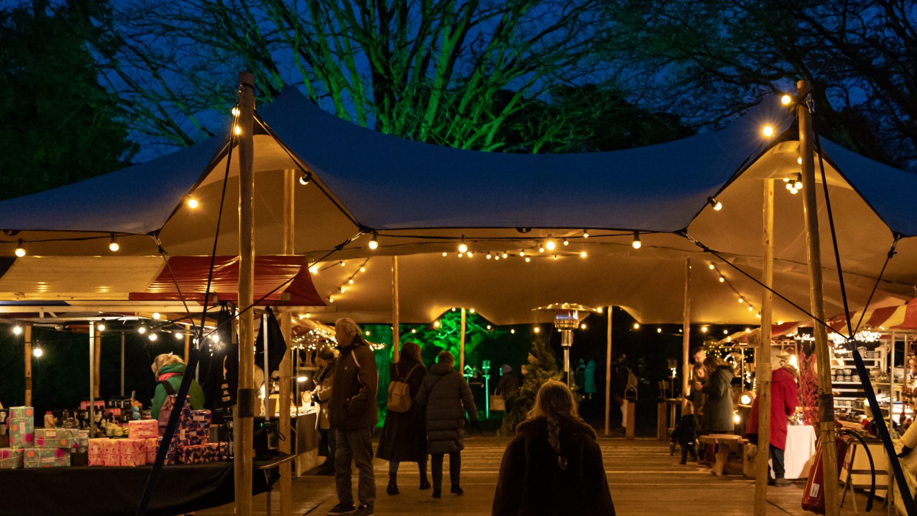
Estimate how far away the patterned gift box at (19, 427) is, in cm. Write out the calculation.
Edges: (20, 406), (20, 448)
Real size ≈ 26.6 cm
Apparent size = 448 - 406 = 42 px
Focal length ≈ 950 px
Depth = focal length · real size / apparent size = 950 · 26.6 / 42 = 601.7 cm
